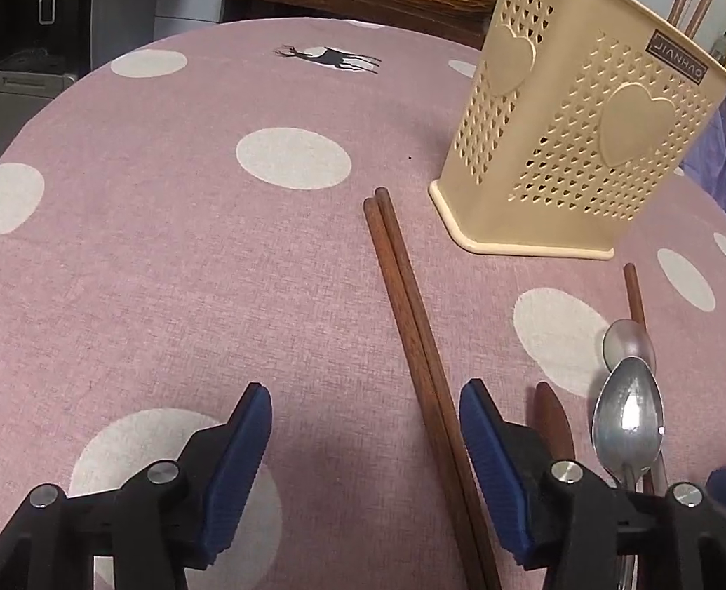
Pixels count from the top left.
How far away from the viewer does the surface at 250,27 sit?
40.9 cm
Quick one: depth of the surface at 623,483?
15.0 cm
If I'm looking through this camera, how far away is the surface at 591,31?
13.1 cm
From where the camera sits, does the surface at 68,90 lie nearer than the surface at 61,78?
Yes
Depth reading at the surface at 305,401?
15.0 cm
I'd like the distance from the camera to the surface at 55,433.
11.4 cm
Can you measure the surface at 591,31 to the surface at 250,27?
40.7 cm
